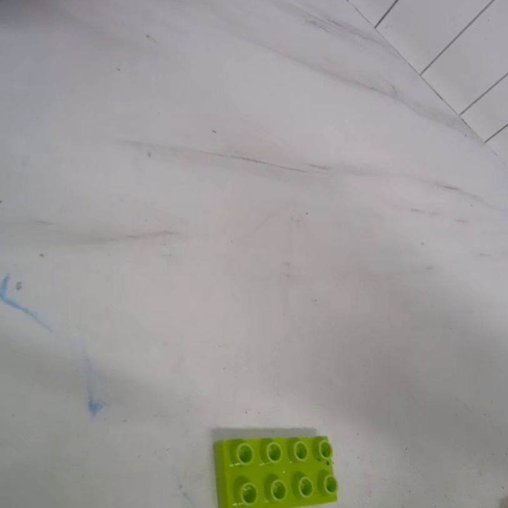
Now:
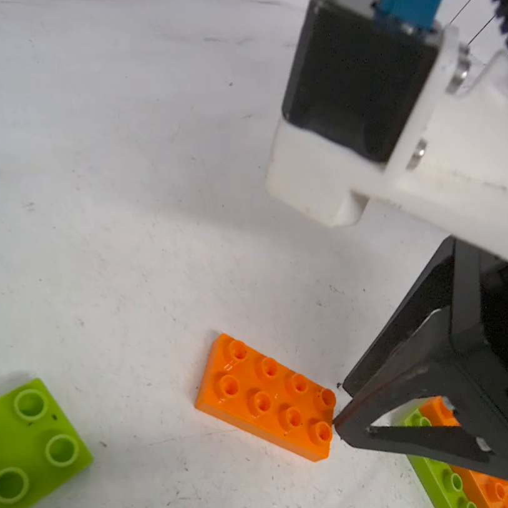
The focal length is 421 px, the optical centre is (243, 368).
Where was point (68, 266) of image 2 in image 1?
[328, 345]
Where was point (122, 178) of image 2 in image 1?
[359, 296]
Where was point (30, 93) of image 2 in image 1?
[321, 231]
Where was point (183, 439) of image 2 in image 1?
[371, 477]
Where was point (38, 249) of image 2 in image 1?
[316, 329]
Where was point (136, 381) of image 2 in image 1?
[352, 429]
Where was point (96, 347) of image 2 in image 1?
[336, 400]
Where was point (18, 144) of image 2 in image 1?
[313, 262]
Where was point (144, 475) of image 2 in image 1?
[350, 491]
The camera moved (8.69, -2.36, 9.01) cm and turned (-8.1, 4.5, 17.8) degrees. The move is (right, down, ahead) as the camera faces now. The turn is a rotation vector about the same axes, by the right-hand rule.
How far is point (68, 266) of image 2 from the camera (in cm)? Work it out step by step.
Match in image 1: (328, 345)
Lens distortion: small, but non-square pixels can throw off triangulation
Depth ≈ 16.2 cm
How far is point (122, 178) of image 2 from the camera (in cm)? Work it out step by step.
Match in image 1: (359, 296)
Lens distortion: small, but non-square pixels can throw off triangulation
Depth ≈ 18.8 cm
